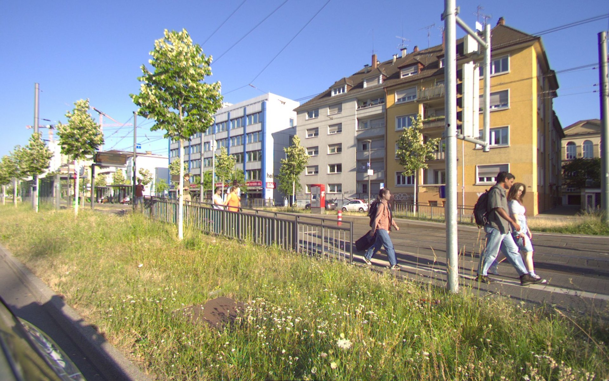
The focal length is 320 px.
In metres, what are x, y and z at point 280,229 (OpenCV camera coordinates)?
(-0.45, 0.89, 7.34)

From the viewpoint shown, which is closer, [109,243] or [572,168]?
[109,243]

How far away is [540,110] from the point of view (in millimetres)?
32059

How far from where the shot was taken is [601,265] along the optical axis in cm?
664

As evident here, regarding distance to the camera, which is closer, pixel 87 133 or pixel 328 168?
pixel 87 133

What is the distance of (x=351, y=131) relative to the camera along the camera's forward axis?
42824 mm

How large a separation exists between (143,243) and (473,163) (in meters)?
30.7

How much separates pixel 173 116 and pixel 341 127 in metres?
38.0

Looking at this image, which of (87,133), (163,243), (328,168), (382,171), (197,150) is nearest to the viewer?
(163,243)

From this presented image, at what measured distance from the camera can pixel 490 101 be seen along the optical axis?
584cm

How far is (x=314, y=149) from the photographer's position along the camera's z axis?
1872 inches

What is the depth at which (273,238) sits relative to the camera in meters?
7.52

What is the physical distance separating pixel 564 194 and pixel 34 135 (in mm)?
83722

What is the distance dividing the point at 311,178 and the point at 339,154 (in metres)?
6.06

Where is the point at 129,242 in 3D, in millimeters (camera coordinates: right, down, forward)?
(-4403, 1338, 8199)

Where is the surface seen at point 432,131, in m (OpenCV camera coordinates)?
(13.91, -5.93, 33.14)

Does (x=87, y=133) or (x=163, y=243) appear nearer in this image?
(x=163, y=243)

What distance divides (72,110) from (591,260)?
19403mm

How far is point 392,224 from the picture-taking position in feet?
21.2

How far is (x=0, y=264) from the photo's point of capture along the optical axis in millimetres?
6841

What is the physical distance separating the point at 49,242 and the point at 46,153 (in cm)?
1694

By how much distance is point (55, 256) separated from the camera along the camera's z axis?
684 centimetres

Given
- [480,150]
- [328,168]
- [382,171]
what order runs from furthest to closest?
[328,168]
[382,171]
[480,150]
